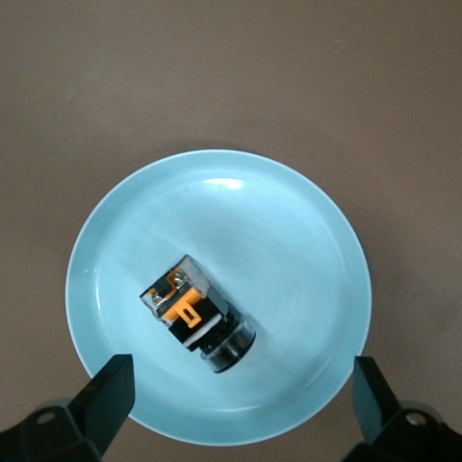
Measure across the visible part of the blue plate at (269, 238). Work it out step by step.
Real span ≈ 18.6 cm
Opposite edges: (113, 188), (325, 404)
Apparent span = √((325 − 113)² + (404 − 188)²) = 303 px
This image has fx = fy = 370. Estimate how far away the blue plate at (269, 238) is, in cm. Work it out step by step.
Depth = focal length × real span ÷ apparent span = 370 × 18.6 ÷ 303 = 22.7 cm
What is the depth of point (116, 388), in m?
0.134
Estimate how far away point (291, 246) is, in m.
0.237
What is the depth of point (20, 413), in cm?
25.3
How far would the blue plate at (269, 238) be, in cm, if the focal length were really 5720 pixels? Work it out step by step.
Depth = focal length × real span ÷ apparent span = 5720 × 18.6 ÷ 303 = 351.1 cm
